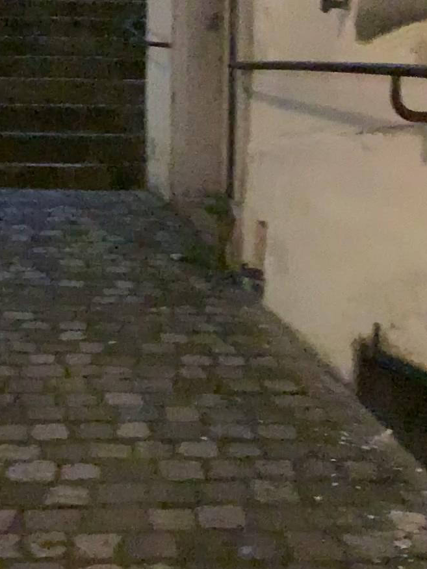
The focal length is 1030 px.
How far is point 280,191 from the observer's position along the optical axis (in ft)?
11.1

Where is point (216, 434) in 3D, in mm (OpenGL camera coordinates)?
(8, -336, -2315)

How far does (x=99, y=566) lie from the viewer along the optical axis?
5.67 feet

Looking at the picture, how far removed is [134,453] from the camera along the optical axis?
85.9 inches

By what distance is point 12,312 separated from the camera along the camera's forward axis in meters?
3.21

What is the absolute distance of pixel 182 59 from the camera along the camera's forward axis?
499cm

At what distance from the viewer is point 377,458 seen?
2.24 meters

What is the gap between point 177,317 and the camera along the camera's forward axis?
3258 mm

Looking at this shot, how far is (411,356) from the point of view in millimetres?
2322

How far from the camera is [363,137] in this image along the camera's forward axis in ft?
8.57

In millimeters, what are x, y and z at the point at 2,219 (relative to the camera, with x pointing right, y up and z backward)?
(-966, 295, -4691)

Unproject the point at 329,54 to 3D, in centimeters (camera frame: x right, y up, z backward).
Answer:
(33, 66, -303)
